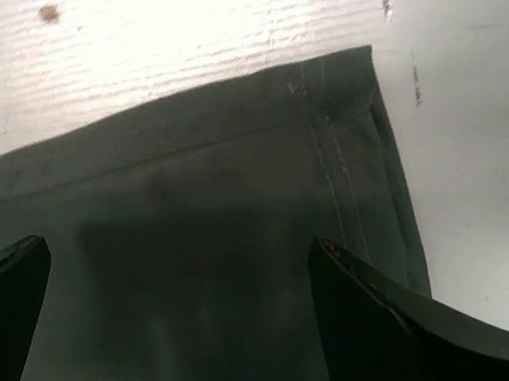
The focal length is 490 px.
Query: How much left-right adjustment before the fingers are lined up with the grey cloth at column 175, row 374, in inches?
Result: Left: 0.1 inches
